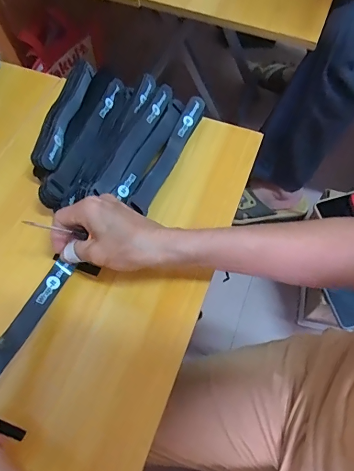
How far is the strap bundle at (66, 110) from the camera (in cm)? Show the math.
Edge pixels: (84, 59), (37, 178)
Actual size ≈ 15.8 cm
Size in pixels = √((84 − 37)² + (178 − 59)²) = 128 px
Focal length ≈ 380 px
Distance = focal length × actual size ÷ size in pixels = 380 × 15.8 ÷ 128 = 46.9 cm
